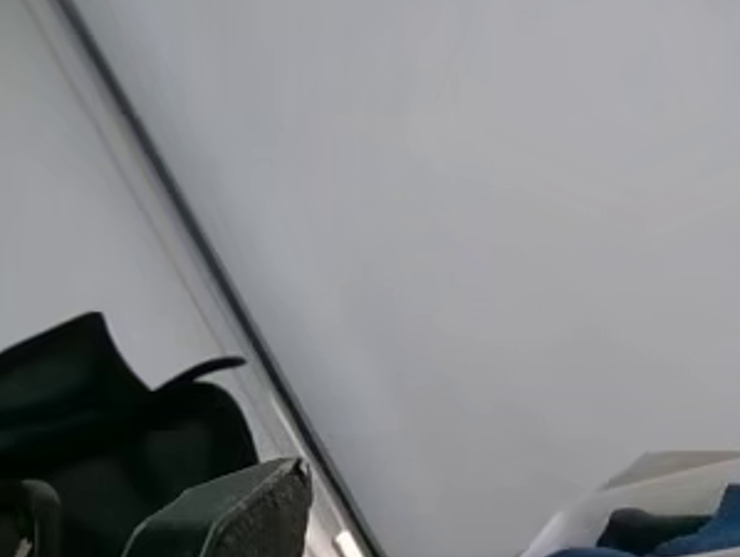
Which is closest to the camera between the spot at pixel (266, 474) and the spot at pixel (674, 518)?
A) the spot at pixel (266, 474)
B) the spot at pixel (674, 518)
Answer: A)
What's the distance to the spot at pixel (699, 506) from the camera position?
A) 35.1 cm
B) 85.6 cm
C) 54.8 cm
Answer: C)
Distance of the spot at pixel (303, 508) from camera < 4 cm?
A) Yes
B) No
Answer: B)
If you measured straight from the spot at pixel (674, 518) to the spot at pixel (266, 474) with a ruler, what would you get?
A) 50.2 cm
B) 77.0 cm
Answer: A)
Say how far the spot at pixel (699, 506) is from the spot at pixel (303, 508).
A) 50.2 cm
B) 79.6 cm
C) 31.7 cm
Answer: A)
